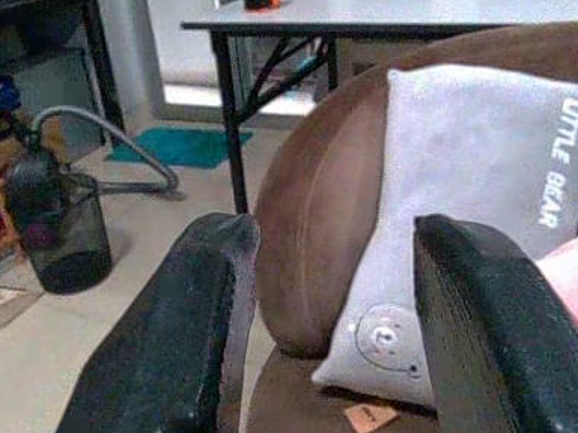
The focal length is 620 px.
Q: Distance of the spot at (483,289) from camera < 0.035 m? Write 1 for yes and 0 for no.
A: 0
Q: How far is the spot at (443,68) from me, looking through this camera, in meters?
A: 0.731
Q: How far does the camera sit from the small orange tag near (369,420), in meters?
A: 0.684
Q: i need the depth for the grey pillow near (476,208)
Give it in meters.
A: 0.658
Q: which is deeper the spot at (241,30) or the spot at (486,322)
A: spot at (241,30)
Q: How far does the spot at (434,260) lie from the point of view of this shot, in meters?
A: 0.091
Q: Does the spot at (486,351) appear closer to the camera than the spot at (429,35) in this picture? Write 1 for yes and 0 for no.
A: 1
